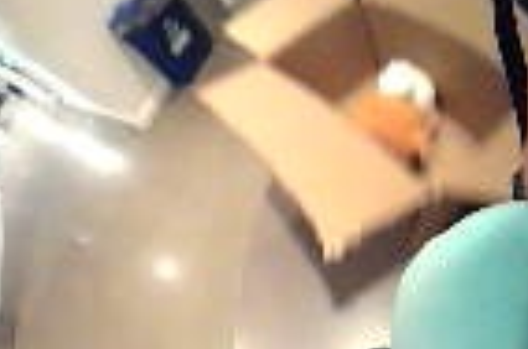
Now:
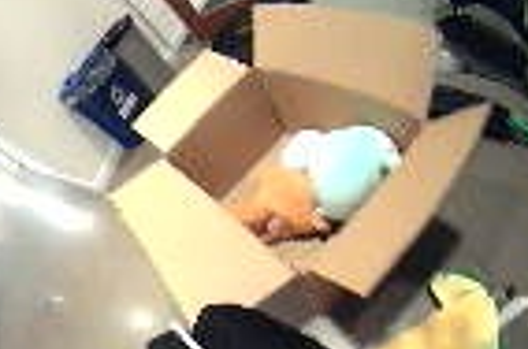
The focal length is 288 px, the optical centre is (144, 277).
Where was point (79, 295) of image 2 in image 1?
[114, 233]
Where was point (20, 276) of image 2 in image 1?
[51, 211]
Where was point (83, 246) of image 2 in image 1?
[121, 183]
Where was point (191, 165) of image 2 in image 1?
[295, 74]
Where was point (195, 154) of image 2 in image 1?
[297, 65]
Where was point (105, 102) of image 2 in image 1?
[158, 35]
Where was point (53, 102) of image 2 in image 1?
[102, 30]
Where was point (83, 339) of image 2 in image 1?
[114, 278]
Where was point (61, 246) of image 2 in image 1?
[97, 183]
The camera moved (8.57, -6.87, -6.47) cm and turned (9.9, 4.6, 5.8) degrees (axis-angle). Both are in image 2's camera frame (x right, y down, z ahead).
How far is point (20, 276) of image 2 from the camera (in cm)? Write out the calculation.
In image 1: (51, 211)
Lens distortion: too large to triangulate
Depth ≈ 305.5 cm
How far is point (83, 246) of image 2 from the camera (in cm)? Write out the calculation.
In image 1: (121, 183)
Lens distortion: small
With the camera's turn undone = (121, 183) rotated by (-9.9, -4.6, -5.8) degrees = (92, 239)
Shift in x = 92 − 83 = 9 px, too small to triangulate
Depth ≈ 240.4 cm
